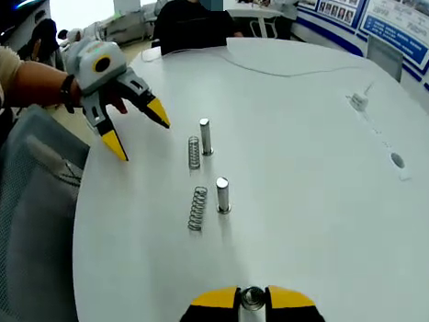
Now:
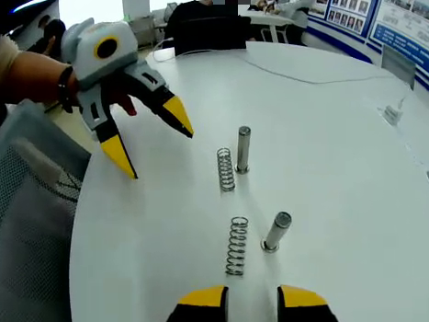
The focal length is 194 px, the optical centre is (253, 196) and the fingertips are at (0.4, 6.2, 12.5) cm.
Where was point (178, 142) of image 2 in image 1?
[160, 132]
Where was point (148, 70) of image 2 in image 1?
[135, 78]
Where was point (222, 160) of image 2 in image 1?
[192, 146]
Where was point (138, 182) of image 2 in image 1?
[129, 164]
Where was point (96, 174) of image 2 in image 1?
[96, 162]
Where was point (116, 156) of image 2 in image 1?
[113, 146]
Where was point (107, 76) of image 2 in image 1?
[104, 85]
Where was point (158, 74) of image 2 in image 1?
[143, 80]
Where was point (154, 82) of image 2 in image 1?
[140, 87]
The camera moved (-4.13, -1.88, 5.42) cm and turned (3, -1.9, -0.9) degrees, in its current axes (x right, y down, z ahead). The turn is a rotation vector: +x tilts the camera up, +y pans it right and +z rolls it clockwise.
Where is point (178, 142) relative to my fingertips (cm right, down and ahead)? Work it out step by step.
Match in image 1: (160, 132)
Lens distortion: too large to triangulate
Depth by eye: about 23.6 cm
Right of the camera: about -9.9 cm
Down from the camera: about -7.1 cm
Offset = (right, down, depth) - fingertips = (-9.9, -7.1, 23.6) - (0.4, 6.2, 12.5) = (-10.3, -13.3, 11.1) cm
Would the fingertips close on that exact spot? no
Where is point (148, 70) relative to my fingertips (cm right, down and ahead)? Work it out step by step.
Match in image 1: (135, 78)
Lens distortion: too large to triangulate
Depth by eye: about 16.3 cm
Right of the camera: about -12.0 cm
Down from the camera: about -14.4 cm
Offset = (right, down, depth) - fingertips = (-12.0, -14.4, 16.3) - (0.4, 6.2, 12.5) = (-12.4, -20.6, 3.8) cm
Would the fingertips close on that exact spot? no
